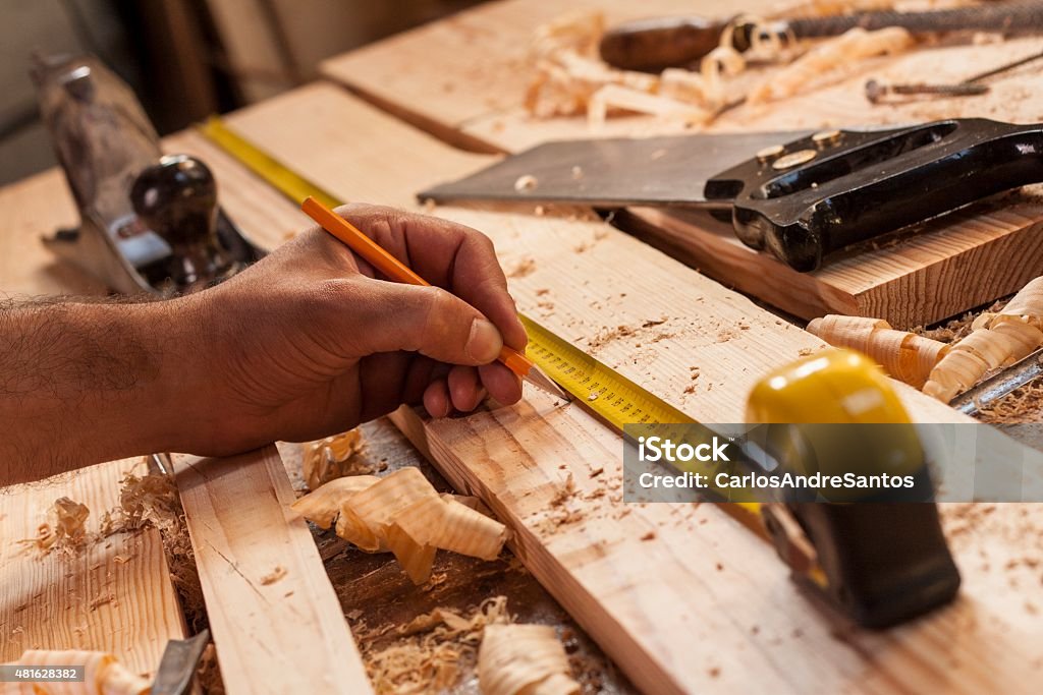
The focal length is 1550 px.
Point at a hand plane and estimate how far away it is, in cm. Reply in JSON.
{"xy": [131, 189], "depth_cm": 94.2}
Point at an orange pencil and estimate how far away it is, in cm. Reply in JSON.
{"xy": [414, 277], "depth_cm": 76.1}
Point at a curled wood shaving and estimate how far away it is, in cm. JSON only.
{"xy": [401, 520], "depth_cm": 68.6}
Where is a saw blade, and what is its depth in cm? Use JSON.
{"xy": [611, 171], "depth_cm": 93.3}
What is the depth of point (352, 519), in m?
0.696
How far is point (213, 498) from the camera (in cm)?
72.5
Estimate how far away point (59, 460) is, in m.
0.729
